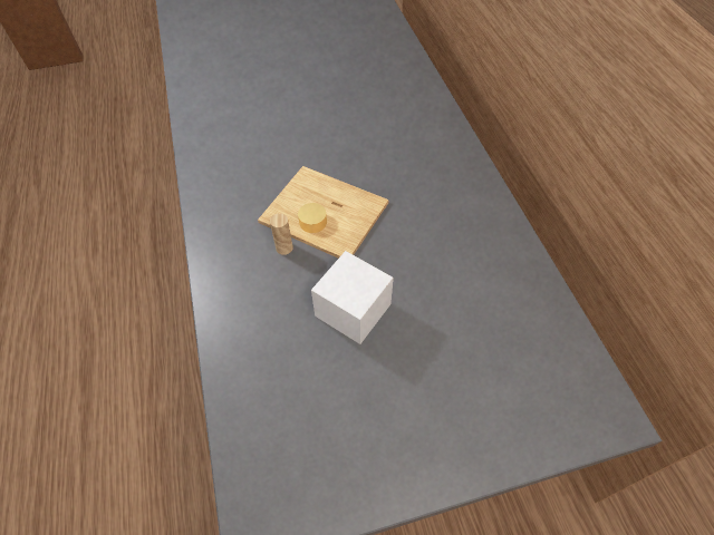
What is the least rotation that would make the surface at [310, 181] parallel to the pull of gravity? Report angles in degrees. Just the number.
90
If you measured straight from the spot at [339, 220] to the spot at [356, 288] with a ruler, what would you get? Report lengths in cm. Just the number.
20.6
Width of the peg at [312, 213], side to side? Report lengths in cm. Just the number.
5.0
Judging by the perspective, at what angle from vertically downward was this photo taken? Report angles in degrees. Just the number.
34
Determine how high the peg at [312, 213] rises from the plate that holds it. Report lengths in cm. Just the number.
2.5
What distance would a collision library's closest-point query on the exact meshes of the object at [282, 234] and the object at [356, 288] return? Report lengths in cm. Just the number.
11.3
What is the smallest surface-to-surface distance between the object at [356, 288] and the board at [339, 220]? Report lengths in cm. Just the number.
3.3
